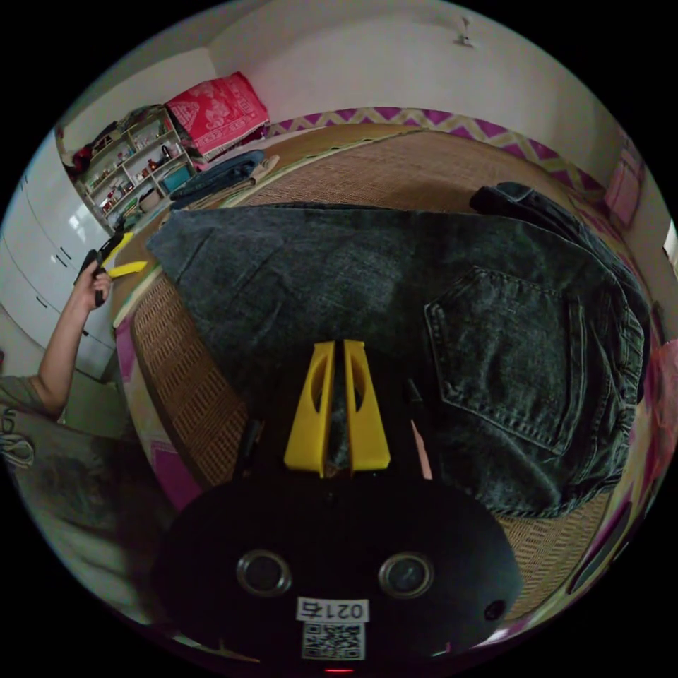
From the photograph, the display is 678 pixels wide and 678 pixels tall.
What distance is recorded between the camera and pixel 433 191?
13.76 inches

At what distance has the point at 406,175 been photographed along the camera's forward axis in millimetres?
409

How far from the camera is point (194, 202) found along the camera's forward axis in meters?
0.52
